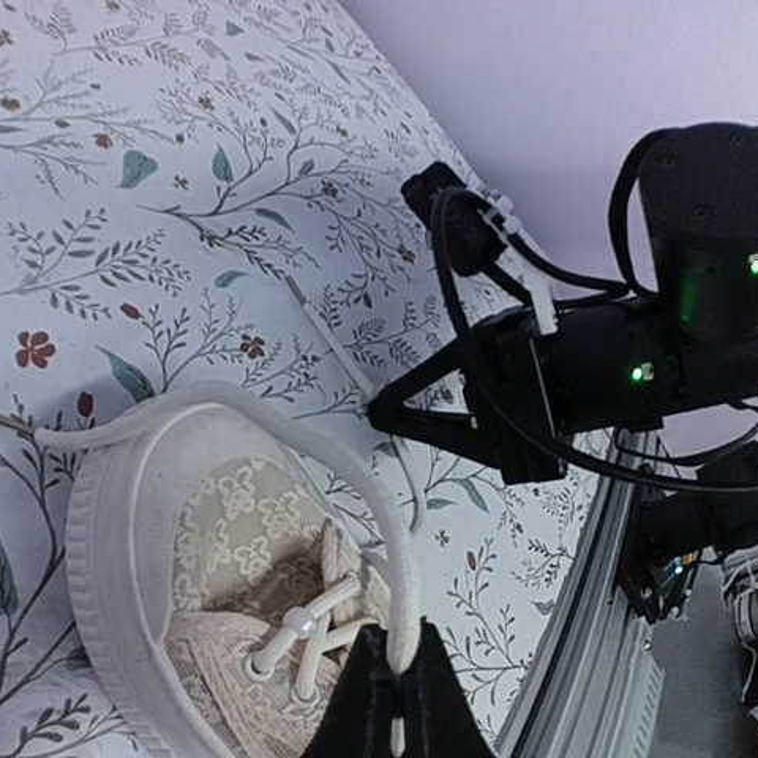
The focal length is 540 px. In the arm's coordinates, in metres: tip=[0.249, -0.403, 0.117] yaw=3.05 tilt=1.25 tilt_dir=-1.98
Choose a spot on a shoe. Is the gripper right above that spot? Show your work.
Shoe: pixel (223, 591)
Going straight down, the gripper lands at: (240, 663)
Gap right in the image: about 0.000 m
Gap up in the image: about 0.023 m
Image right, in the arm's axes = (cos(yaw), sin(yaw)) = (cos(3.05), sin(3.05)) = (-0.996, 0.091)
Image up, in the arm's axes = (-sin(yaw), cos(yaw)) = (-0.091, -0.996)
Move = gap right * image right + gap up * image up = 0.000 * (-0.996, 0.091) + 0.023 * (-0.091, -0.996) = (-0.002, -0.023) m
Target = tip + move = (0.249, -0.403) + (-0.002, -0.023) = (0.247, -0.426) m
Length of the move = sqrt((-0.002)^2 + (-0.023)^2) = 0.023 m
Lined up (within 0.02 m)? 0.023 >= 0.02, so no
